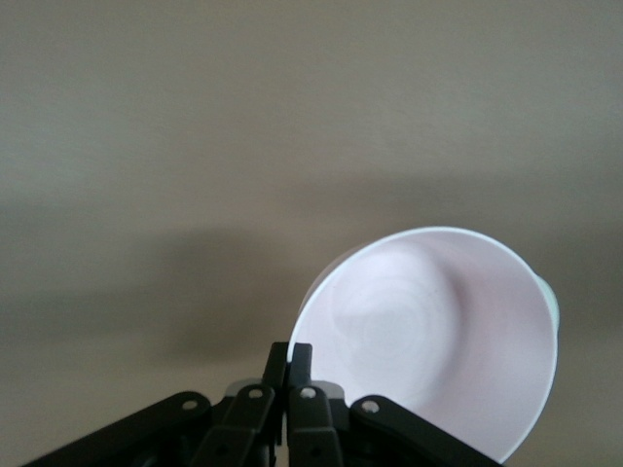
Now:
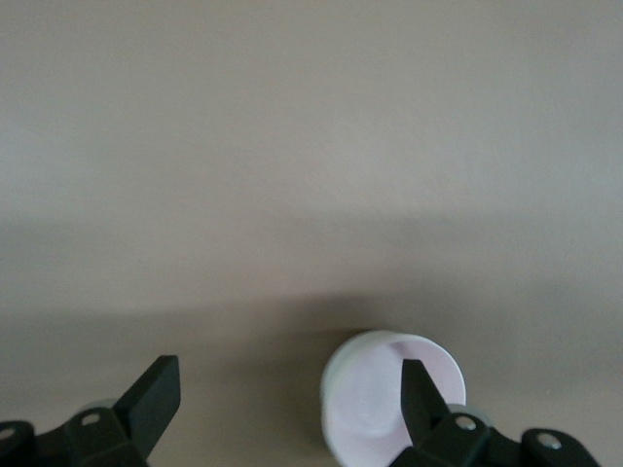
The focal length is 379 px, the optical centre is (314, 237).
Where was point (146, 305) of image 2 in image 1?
[293, 253]
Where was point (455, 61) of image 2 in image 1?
[549, 29]
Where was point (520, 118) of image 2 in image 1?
[607, 78]
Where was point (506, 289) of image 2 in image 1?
[587, 235]
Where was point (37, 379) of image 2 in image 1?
[215, 312]
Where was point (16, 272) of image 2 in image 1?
[197, 228]
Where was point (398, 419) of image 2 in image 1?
[496, 344]
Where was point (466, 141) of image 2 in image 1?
[556, 103]
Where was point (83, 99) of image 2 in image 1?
[242, 84]
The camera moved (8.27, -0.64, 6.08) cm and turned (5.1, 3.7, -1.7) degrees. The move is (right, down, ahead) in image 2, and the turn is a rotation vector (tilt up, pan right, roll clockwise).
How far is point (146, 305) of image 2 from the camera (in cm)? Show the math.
In image 1: (293, 253)
Lens distortion: small
Without the rotation = (293, 253) rotated by (-5.1, -3.7, 1.7) degrees = (267, 286)
Parallax in x = 267 - 146 = 121 px
Pixels from centre = 267 - 314 = -47 px
Depth = (focal length * move right - pixels from centre * move ahead) / parallax = (379 * 8.27 - (-47) * 6.08) / 121 = (3134.33 - (-285.76)) / 121 = 3420.09 / 121 = 28.3 cm
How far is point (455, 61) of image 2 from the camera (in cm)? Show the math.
In image 1: (549, 29)
Lens distortion: small
Without the rotation = (549, 29) rotated by (-5.1, -3.7, 1.7) degrees = (513, 83)
Parallax in x = 513 - 455 = 58 px
Pixels from centre = 513 - 314 = 199 px
Depth = (focal length * move right - pixels from centre * move ahead) / parallax = (379 * 8.27 - 199 * 6.08) / 58 = (3134.33 - 1209.92) / 58 = 1924.41 / 58 = 33.2 cm
